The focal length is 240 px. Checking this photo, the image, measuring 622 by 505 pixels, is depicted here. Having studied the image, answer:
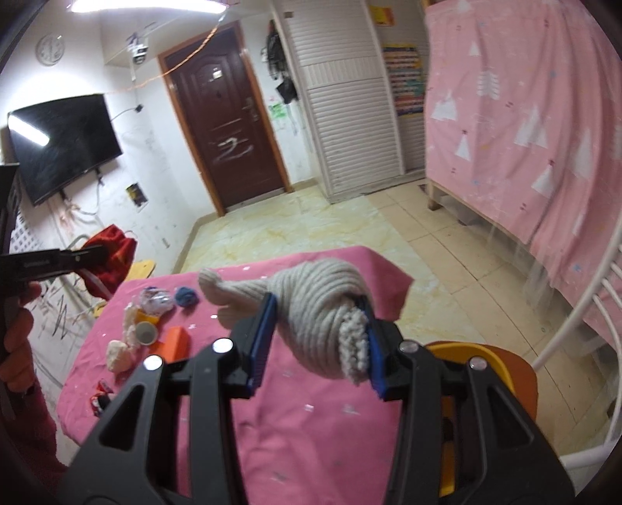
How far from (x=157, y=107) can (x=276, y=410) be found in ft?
9.14

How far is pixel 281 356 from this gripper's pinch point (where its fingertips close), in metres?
0.14

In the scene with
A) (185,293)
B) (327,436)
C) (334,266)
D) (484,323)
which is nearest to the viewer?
(334,266)

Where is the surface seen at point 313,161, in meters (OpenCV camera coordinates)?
(-0.013, -0.794, 2.195)

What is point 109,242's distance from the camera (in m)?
0.17

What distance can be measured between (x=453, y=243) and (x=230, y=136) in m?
2.29

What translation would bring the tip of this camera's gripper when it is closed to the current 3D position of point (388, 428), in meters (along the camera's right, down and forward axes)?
(0.061, 0.117, 0.019)

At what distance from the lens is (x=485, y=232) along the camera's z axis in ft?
4.00

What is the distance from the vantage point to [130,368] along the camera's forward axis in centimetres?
24.1

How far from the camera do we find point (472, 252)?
1.23m

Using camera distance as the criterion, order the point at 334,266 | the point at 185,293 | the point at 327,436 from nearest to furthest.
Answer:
the point at 334,266, the point at 327,436, the point at 185,293

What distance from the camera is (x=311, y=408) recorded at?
0.18 meters

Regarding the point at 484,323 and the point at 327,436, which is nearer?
the point at 327,436

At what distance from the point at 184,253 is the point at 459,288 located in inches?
89.31

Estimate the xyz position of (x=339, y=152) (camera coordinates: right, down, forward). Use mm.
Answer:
(204, -777, 1904)

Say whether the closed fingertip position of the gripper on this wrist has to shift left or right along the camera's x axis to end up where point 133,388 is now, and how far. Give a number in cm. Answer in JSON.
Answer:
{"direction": "left", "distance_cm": 5.7}

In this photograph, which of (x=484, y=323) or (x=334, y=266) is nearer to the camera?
(x=334, y=266)

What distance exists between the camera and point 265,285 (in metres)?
0.13

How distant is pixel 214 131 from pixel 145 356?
247.7 centimetres

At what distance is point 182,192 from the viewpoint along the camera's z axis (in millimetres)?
2378

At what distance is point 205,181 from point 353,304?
2674 millimetres

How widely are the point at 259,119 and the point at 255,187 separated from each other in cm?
78.1

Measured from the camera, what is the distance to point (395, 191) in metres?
2.06

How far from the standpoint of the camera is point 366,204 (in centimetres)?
199.5

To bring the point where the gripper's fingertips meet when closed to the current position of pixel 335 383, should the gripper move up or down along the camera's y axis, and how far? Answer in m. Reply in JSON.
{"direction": "down", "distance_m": 0.094}

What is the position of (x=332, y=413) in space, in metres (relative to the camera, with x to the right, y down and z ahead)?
(0.015, 0.148, 0.172)

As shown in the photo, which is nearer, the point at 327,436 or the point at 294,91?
the point at 327,436
